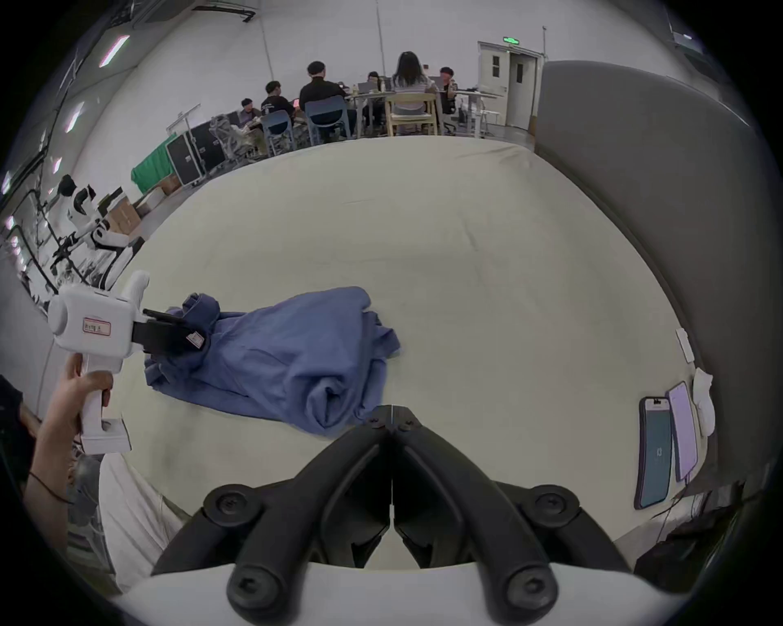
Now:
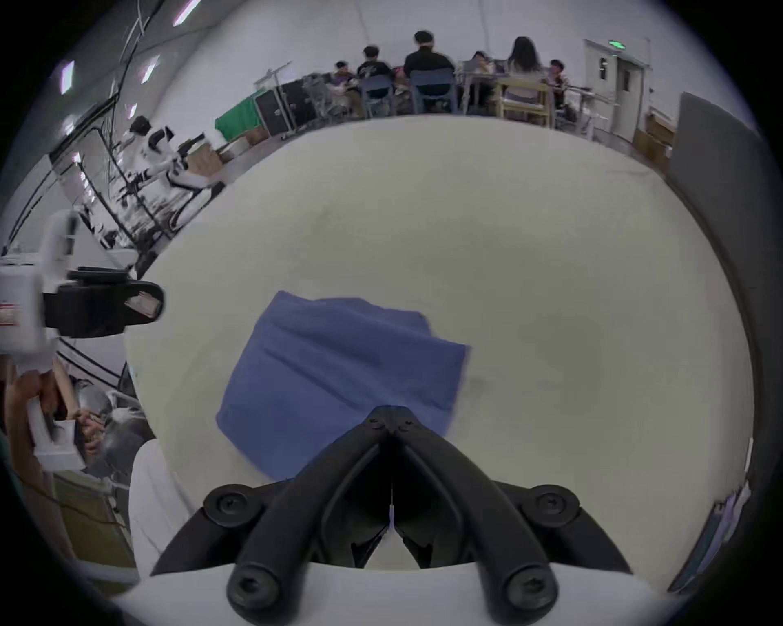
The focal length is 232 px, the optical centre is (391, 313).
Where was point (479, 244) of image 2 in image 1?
[300, 246]
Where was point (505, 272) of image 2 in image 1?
[313, 259]
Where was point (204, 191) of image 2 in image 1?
[126, 249]
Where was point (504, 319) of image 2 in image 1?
[304, 288]
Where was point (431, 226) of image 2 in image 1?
[273, 243]
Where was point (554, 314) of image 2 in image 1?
[343, 275]
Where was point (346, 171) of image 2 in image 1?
[229, 215]
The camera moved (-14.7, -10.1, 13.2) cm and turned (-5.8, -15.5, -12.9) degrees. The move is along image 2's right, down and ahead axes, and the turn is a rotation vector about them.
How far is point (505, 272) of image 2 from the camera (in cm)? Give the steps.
Same point in image 1: (313, 259)
Lens distortion: too large to triangulate
Estimated depth ≈ 26.9 cm
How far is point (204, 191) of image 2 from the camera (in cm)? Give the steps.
Same point in image 1: (126, 249)
Lens distortion: too large to triangulate
Estimated depth ≈ 162.3 cm
